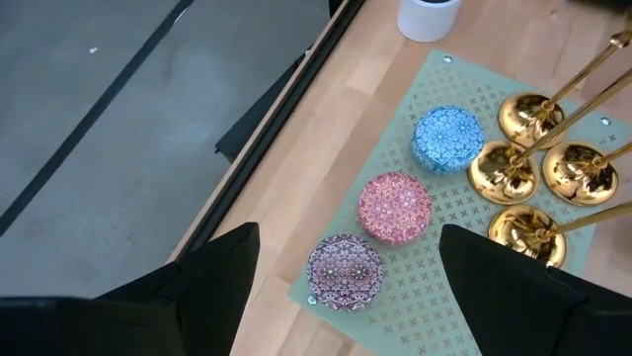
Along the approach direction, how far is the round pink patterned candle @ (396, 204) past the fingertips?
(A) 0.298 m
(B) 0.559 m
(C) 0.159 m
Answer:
C
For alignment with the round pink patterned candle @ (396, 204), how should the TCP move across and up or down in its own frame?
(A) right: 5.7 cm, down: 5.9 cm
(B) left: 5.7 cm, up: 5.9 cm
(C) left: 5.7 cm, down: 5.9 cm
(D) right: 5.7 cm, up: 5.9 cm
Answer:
A
